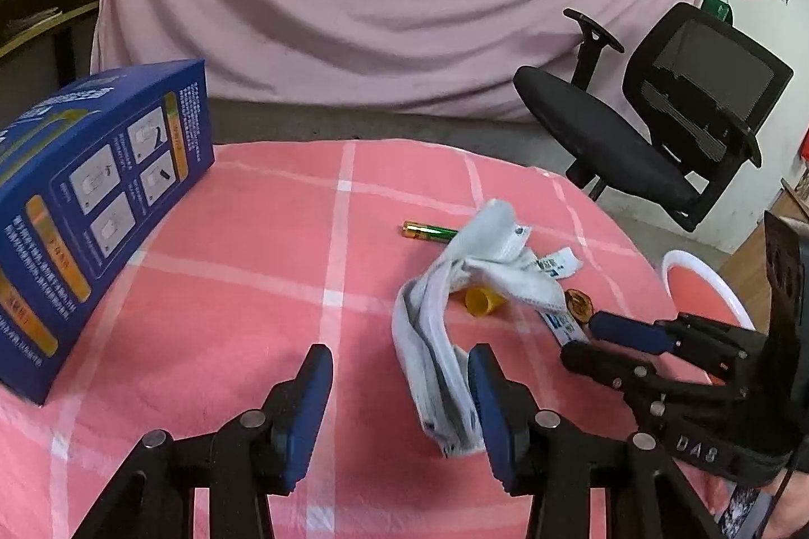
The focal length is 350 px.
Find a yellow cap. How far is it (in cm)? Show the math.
Position in the image: (480, 301)
Edge pixels: (464, 301), (506, 301)
Size in pixels = 506 - 464 = 42 px
True size ≈ 2.2 cm
Distance = focal length × true size / size in pixels = 350 × 2.2 / 42 = 18.3 cm
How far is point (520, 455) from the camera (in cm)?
6.7
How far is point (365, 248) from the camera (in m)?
0.192
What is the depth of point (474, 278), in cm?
16.7
